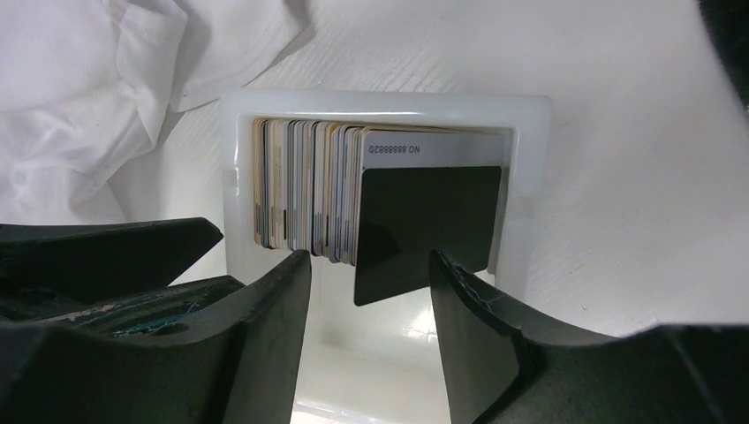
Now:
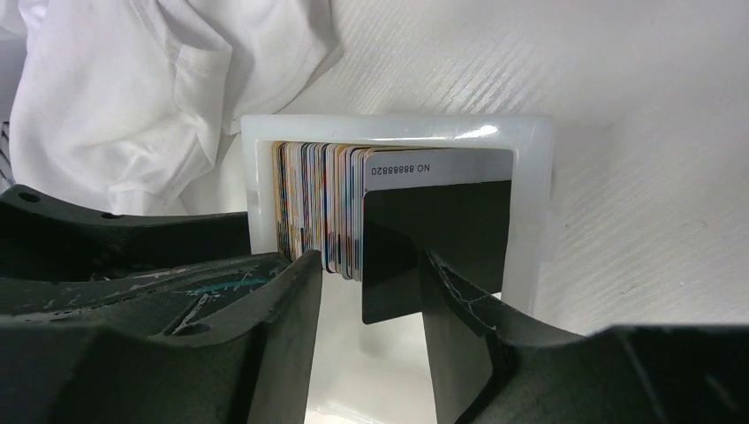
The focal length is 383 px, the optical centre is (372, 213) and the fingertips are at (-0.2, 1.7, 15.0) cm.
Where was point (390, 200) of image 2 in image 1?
[389, 180]
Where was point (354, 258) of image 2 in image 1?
[344, 240]
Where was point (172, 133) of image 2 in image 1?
[103, 106]
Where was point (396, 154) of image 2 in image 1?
[393, 133]
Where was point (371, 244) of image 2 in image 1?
[363, 222]
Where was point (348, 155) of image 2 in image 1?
[341, 133]
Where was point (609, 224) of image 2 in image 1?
[562, 211]
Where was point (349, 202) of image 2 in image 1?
[340, 182]
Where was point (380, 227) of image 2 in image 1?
[375, 207]
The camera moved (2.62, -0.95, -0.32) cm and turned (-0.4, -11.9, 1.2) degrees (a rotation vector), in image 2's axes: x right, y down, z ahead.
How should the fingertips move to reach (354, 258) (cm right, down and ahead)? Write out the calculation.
Match in image 1: (344, 240)
Lens distortion: small
Without the rotation = (344, 240) rotated by (0.4, 11.9, -1.2) degrees = (424, 237)
Parallax in x = 424 - 354 = 70 px
Pixels from centre = 424 - 372 = 52 px
Depth = (focal length * move right - pixels from centre * move ahead) / parallax = (383 * 2.62 - 52 * (-0.32)) / 70 = (1003.46 - (-16.64)) / 70 = 1020.1 / 70 = 14.6 cm
Right of the camera = (x - centre x) * depth / focal length = (354 - 372) * 14.6 / 383 = -0.7 cm
Down from the camera = (y - centre y) * depth / focal length = (258 - 213) * 14.6 / 383 = 1.7 cm
Offset = (right, down, depth) - fingertips = (-0.7, 1.7, 14.6) - (-0.2, 1.7, 15.0) = (-0.5, 0.0, -0.4) cm
Between the fingers? yes
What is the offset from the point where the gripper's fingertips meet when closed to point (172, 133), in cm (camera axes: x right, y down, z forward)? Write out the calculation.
Match in image 1: (103, 106)
Lens distortion: small
Without the rotation = (103, 106) rotated by (0.4, 11.9, -1.2) degrees = (206, 119)
Parallax in x = 206 - 172 = 34 px
Pixels from centre = 206 - 372 = -166 px
Depth = (focal length * move right - pixels from centre * move ahead) / parallax = (383 * 2.62 - (-166) * (-0.32)) / 34 = (1003.46 - 53.12) / 34 = 950.34 / 34 = 28.0 cm
Right of the camera = (x - centre x) * depth / focal length = (172 - 372) * 28.0 / 383 = -14.6 cm
Down from the camera = (y - centre y) * depth / focal length = (133 - 213) * 28.0 / 383 = -5.8 cm
Offset = (right, down, depth) - fingertips = (-14.6, -5.8, 28.0) - (-0.2, 1.7, 15.0) = (-14.4, -7.5, 13.0) cm
Between the fingers? no
